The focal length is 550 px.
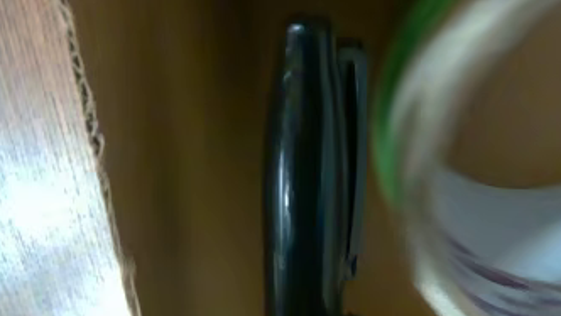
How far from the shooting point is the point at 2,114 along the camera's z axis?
190mm

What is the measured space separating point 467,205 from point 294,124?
4.00 inches

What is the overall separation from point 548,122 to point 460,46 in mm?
100

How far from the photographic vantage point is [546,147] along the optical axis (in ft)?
0.53

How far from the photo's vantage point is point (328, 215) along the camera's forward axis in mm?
81

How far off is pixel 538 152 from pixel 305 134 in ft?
0.38

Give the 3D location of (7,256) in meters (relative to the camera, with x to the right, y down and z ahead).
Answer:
(-0.104, 0.037, 0.214)

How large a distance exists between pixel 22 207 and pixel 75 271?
1.21 inches

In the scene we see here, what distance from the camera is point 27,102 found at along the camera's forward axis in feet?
0.61

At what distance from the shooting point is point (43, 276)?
0.707 feet

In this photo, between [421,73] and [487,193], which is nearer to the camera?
[421,73]

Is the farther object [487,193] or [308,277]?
[487,193]

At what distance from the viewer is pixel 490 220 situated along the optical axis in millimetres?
158

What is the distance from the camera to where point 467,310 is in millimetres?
100

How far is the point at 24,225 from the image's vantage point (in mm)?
207

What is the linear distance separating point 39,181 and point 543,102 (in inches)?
6.68

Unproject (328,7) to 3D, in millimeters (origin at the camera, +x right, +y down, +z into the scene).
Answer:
(14, -43, 155)

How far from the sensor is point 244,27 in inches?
6.26

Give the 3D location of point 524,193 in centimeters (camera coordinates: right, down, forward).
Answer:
(7.6, 1.1, 16.7)
